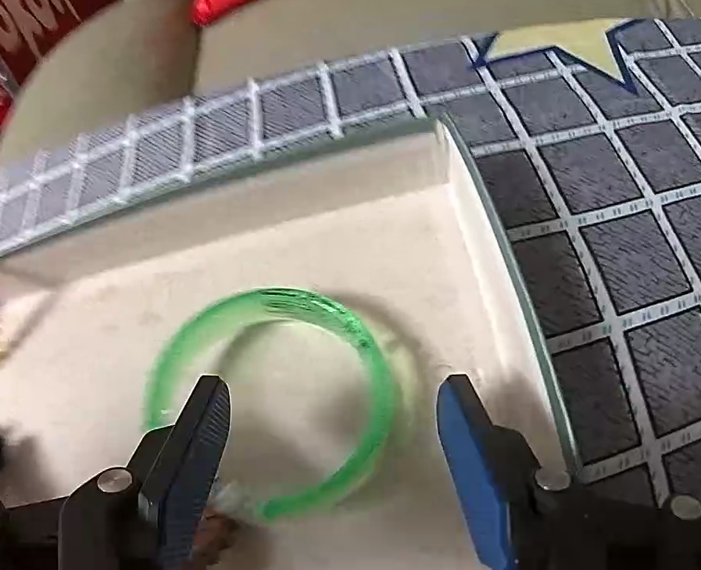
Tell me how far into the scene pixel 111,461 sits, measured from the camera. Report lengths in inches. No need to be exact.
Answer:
6in.
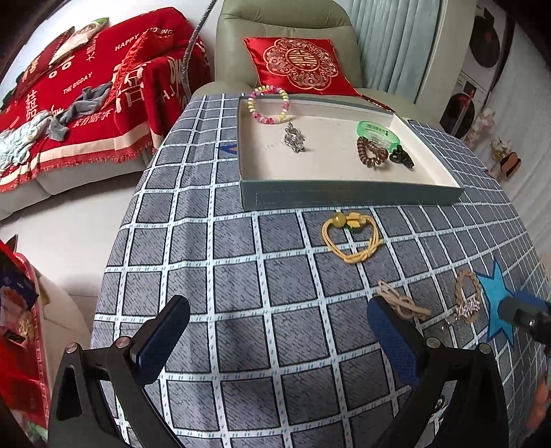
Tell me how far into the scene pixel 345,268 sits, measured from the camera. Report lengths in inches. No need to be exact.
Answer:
6in.
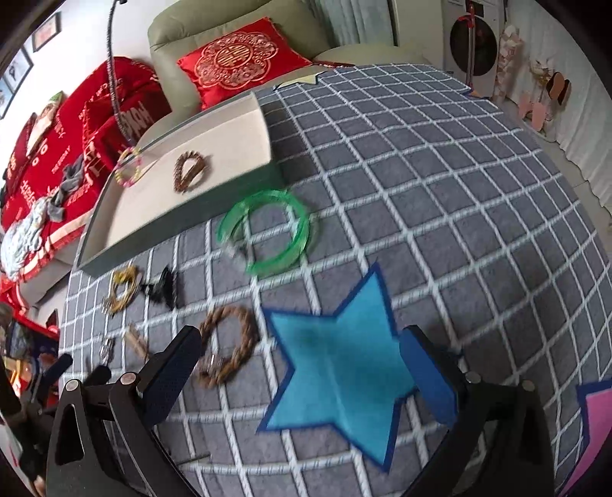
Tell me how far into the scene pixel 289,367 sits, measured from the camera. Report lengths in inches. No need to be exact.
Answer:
5in.
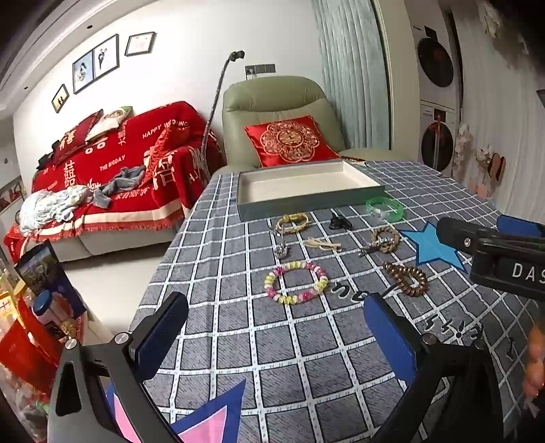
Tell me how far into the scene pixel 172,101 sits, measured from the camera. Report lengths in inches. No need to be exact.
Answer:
56in.
